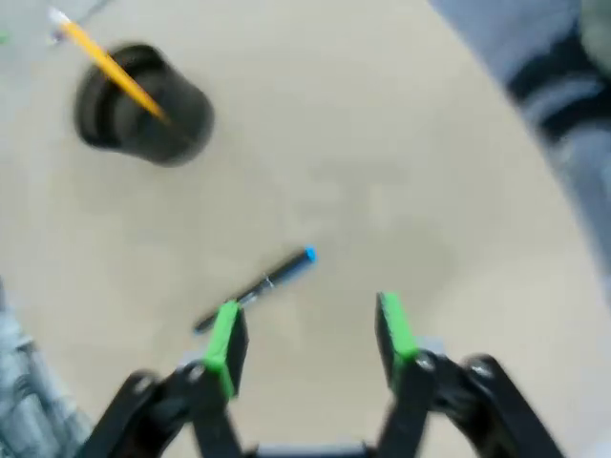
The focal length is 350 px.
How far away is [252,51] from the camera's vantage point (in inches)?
11.26

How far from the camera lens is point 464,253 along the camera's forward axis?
28.6 centimetres

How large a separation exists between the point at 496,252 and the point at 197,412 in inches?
11.37

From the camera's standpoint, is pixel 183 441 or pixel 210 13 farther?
pixel 183 441

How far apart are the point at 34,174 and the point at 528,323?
55.3cm

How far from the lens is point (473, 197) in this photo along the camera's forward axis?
28.2cm

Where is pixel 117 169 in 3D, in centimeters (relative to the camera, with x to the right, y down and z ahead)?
(-18.3, -6.6, 29.8)

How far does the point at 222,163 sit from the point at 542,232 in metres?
0.307

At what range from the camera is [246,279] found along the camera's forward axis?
0.976ft

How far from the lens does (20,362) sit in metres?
0.324

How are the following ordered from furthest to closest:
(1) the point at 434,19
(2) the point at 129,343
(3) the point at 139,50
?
1. (2) the point at 129,343
2. (1) the point at 434,19
3. (3) the point at 139,50

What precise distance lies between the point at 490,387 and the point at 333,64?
0.282 m

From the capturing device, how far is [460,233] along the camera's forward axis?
28.5 cm

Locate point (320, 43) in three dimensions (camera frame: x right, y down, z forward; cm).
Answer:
(1.3, -17.7, 28.2)

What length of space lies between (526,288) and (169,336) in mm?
347

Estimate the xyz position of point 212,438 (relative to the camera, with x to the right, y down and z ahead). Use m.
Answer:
(-0.023, 0.050, 0.073)

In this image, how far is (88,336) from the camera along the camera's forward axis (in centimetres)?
31.3

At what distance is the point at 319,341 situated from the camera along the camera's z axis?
29.8cm

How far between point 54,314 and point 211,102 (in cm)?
29.1

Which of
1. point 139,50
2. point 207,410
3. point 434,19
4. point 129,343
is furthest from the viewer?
point 129,343

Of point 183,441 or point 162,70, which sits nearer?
point 162,70

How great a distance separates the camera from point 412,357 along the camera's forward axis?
99mm

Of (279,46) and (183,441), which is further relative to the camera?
(183,441)
